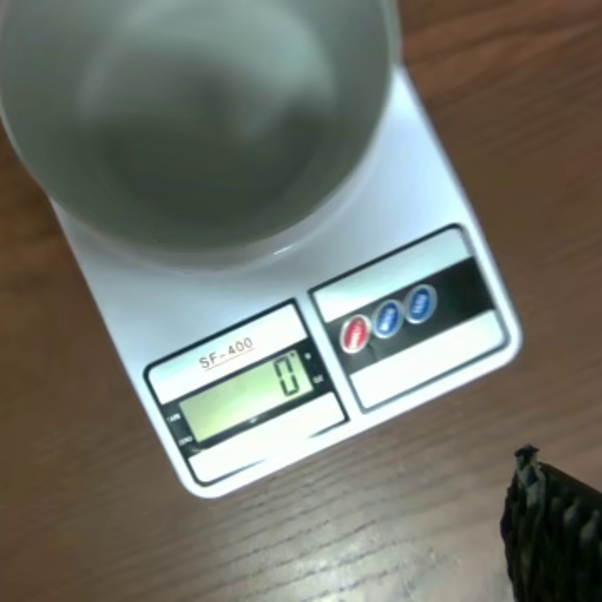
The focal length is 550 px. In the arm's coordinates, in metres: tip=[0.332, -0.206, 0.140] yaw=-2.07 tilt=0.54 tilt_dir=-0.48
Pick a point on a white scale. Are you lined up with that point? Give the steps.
White scale: at (285, 350)
Where the gripper would land: (250, 412)
Error right in the picture: about 0.013 m
Error up in the picture: about 0.026 m
Picture right, in the arm's axes = (cos(yaw), sin(yaw)) = (cos(-2.07), sin(-2.07)) = (-0.479, -0.878)
Picture up, in the arm's axes = (-sin(yaw), cos(yaw)) = (0.878, -0.479)
Move = error right * picture right + error up * picture up = 0.013 * (-0.479, -0.878) + 0.026 * (0.878, -0.479) = (0.017, -0.024) m
Goal = tip + move = (0.332, -0.206) + (0.017, -0.024) = (0.349, -0.230) m
Distance to move = sqrt(0.017^2 + (-0.024)^2) = 0.029 m
Lined up (within 0.02 m)? 0.029 >= 0.02, so no
